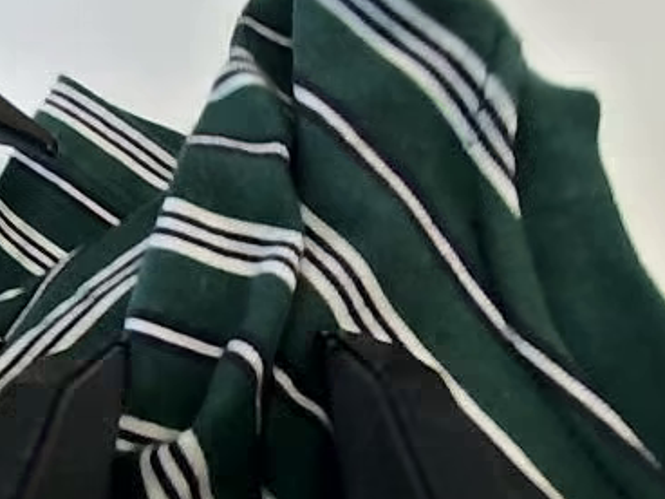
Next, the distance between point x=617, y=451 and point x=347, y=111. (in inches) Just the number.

3.2

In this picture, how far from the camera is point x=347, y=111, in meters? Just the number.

0.123

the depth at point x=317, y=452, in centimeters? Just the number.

9.1

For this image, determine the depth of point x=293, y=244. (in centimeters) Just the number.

11.0

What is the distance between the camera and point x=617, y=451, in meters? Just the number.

0.103

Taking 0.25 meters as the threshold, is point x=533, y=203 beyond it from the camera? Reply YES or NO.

NO

